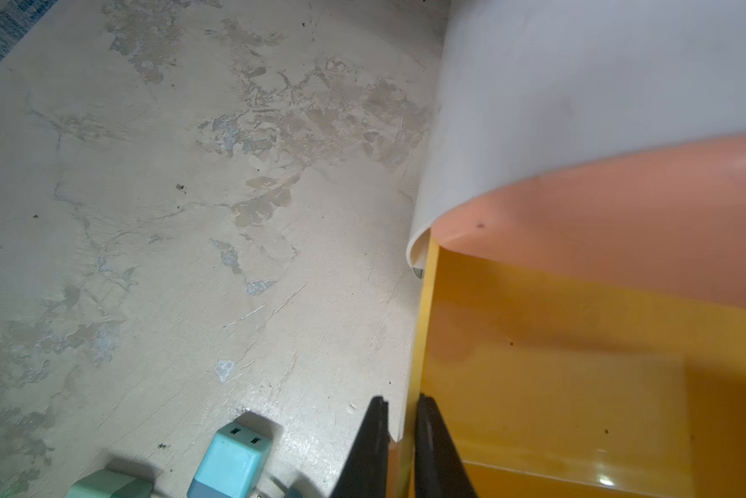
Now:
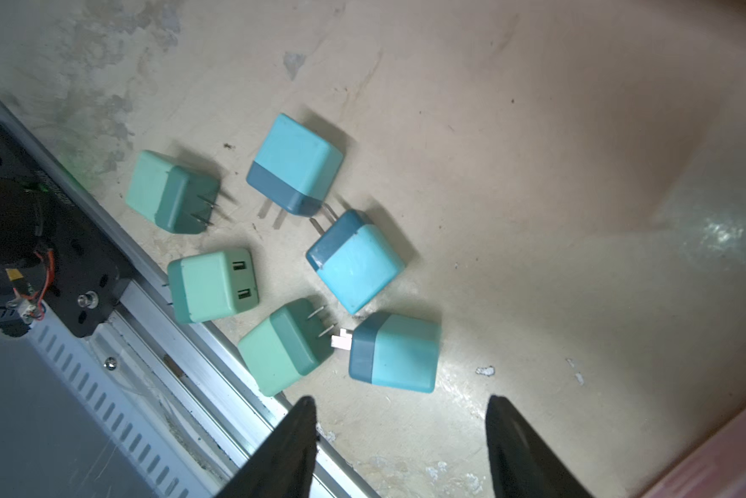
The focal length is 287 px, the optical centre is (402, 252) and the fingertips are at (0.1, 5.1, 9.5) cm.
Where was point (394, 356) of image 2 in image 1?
out of view
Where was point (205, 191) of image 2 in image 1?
out of view
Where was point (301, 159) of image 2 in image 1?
[237, 471]
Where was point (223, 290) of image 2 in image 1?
out of view
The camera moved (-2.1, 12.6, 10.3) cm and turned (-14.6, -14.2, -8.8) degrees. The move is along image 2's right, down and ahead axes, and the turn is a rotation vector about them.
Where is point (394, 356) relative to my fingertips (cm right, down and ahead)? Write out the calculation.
Same point in image 1: out of view, so can't triangulate
Depth ≈ 14.6 cm
Right of the camera ≈ -0.4 cm
Down from the camera ≈ 4.9 cm
From the fingertips = (right, down, depth) - fingertips = (-0.4, 4.9, 14.6) - (0.1, 5.1, 9.5) = (-0.5, -0.2, 5.1) cm
If I closed now, would that point be between the fingertips? no
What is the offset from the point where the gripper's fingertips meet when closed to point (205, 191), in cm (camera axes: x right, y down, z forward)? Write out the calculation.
Same point in image 1: out of view, so can't triangulate
Depth ≈ 20.1 cm
Right of the camera ≈ -13.8 cm
Down from the camera ≈ -4.0 cm
From the fingertips = (right, down, depth) - fingertips = (-13.8, -4.0, 20.1) - (0.1, 5.1, 9.5) = (-13.9, -9.1, 10.6) cm
If I closed now, would that point be between the fingertips? no
